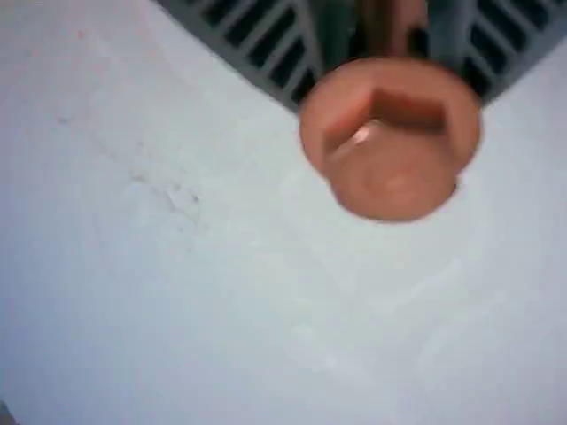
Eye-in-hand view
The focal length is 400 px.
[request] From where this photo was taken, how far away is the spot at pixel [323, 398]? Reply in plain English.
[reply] The range from the camera to the spot at pixel [323, 398] is 21.4 centimeters.
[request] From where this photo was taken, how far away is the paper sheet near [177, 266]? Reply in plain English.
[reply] The range from the camera to the paper sheet near [177, 266] is 21.4 centimeters.
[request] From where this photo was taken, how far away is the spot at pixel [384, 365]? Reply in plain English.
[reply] The range from the camera to the spot at pixel [384, 365] is 22.9 centimeters.
